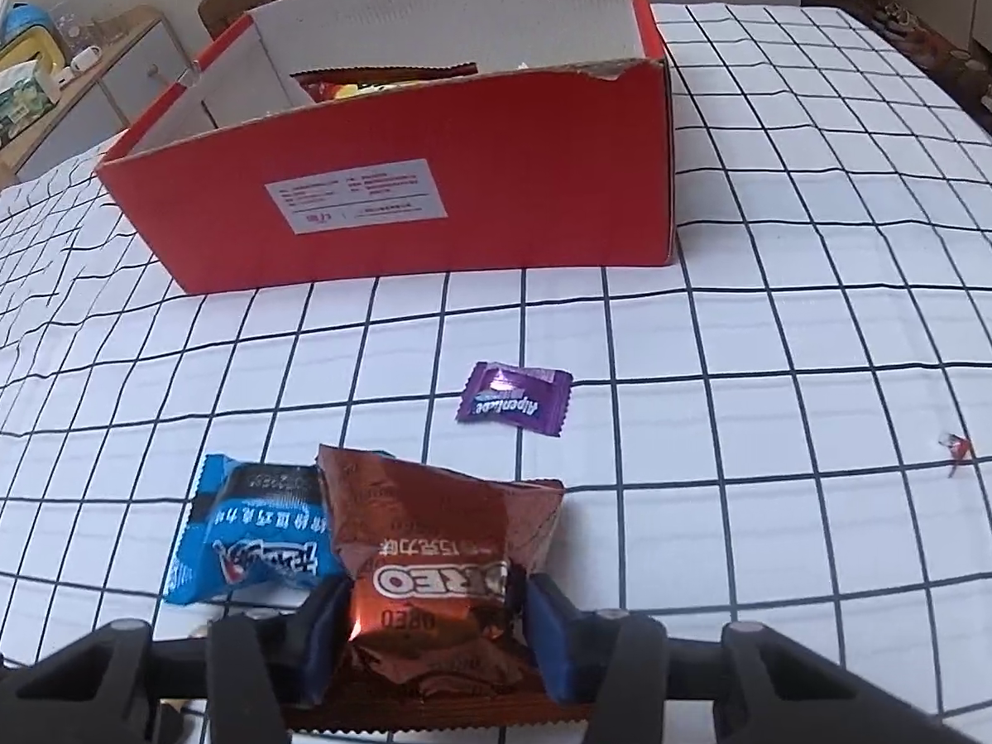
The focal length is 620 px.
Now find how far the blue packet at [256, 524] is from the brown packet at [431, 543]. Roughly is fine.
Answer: 4in.
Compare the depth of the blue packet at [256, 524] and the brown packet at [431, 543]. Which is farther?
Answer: The blue packet.
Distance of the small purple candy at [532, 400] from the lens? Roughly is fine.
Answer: 9in.
